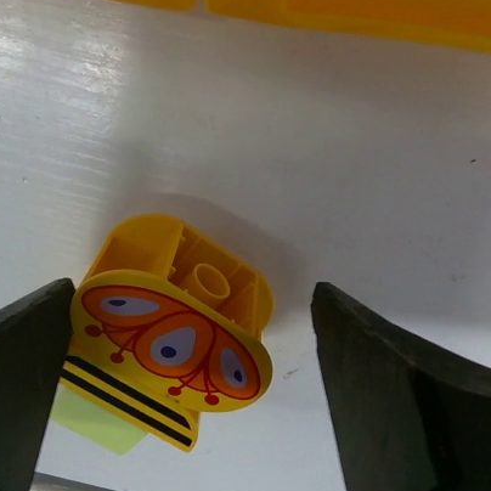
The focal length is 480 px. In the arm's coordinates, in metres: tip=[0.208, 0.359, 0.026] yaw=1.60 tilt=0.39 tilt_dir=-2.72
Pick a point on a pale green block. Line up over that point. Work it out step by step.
Pale green block: at (73, 412)
Spot straight below the gripper: (192, 293)
Gap right in the image: about -0.035 m
Gap up in the image: about -0.035 m
Image right, in the arm's axes = (cos(yaw), sin(yaw)) = (cos(1.60), sin(1.60)) = (-0.029, 1.000)
Image up, in the arm's axes = (-sin(yaw), cos(yaw)) = (-1.000, -0.029)
Move = gap right * image right + gap up * image up = -0.035 * (-0.029, 1.000) + (-0.035) * (-1.000, -0.029) = (0.036, -0.034) m
Target = tip + move = (0.208, 0.359) + (0.036, -0.034) = (0.244, 0.325) m
Distance to move = sqrt(0.036^2 + (-0.034)^2) = 0.050 m
Lined up before moving (within 0.02 m)? 0.050 >= 0.02, so no
